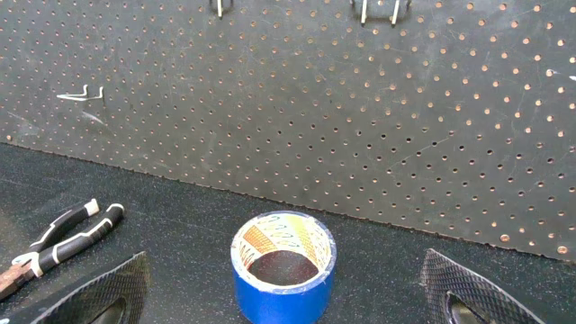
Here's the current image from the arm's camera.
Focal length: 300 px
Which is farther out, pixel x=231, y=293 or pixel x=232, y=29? Pixel x=232, y=29
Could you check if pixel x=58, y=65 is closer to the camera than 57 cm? Yes
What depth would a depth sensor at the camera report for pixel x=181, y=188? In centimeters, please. 40 cm
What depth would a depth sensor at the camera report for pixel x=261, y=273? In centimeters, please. 28 cm
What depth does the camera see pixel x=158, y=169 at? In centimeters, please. 42 cm
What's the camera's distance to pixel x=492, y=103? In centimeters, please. 28 cm
